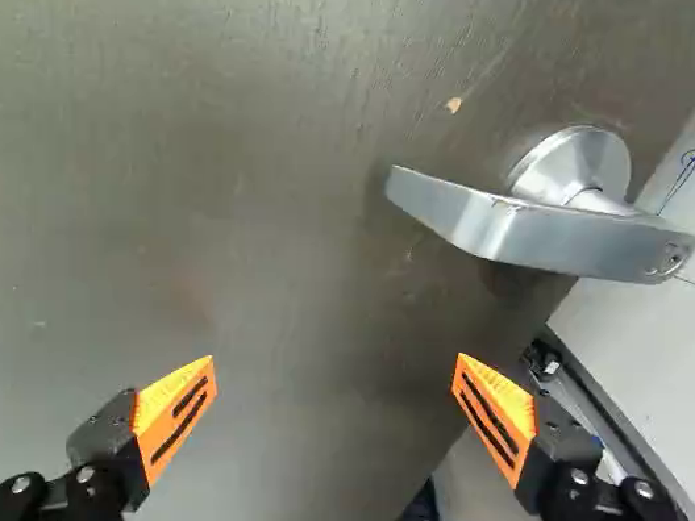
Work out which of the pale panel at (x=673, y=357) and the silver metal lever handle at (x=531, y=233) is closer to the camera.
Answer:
The silver metal lever handle.
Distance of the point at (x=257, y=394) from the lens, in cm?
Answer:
~21.0 cm.
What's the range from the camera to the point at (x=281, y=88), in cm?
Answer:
~13.4 cm.
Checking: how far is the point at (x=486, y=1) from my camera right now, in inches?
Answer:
~5.6 in.
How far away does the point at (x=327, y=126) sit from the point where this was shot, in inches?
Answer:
~5.7 in.
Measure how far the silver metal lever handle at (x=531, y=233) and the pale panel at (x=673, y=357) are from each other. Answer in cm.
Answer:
~55.7 cm.
